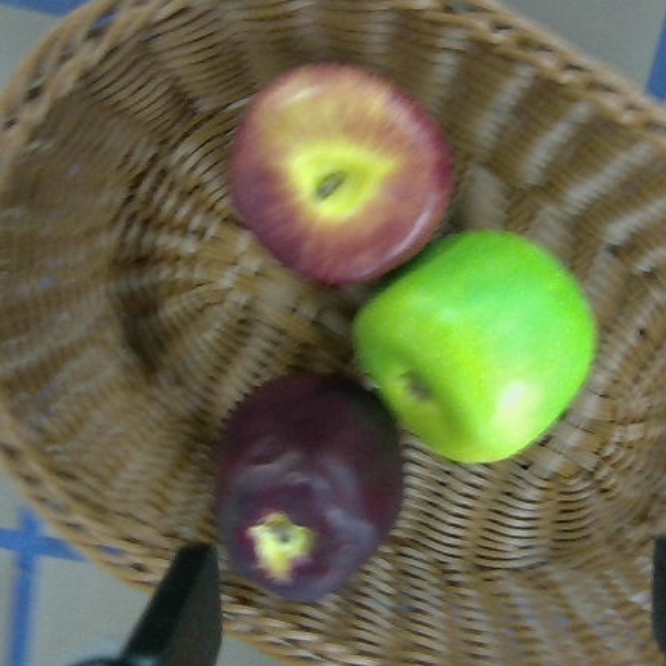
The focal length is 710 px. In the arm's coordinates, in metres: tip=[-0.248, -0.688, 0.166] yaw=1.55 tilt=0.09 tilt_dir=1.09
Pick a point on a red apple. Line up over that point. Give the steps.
Red apple: at (339, 163)
Going straight down, the gripper lands at: (391, 421)
Offset right in the picture ≈ -0.016 m
Offset up in the picture ≈ 0.091 m
Picture right, in the arm's axes = (cos(yaw), sin(yaw)) = (cos(1.55), sin(1.55)) = (0.021, 1.000)
Picture up, in the arm's axes = (-sin(yaw), cos(yaw)) = (-1.000, 0.021)
Move = offset right × picture right + offset up × picture up = -0.016 × (0.021, 1.000) + 0.091 × (-1.000, 0.021) = (-0.091, -0.014) m
Target = tip + move = (-0.248, -0.688) + (-0.091, -0.014) = (-0.339, -0.702) m
Distance to move = √((-0.091)² + (-0.014)²) = 0.092 m
Lined up to begin with (within 0.02 m)? 0.092 ≥ 0.02, so no
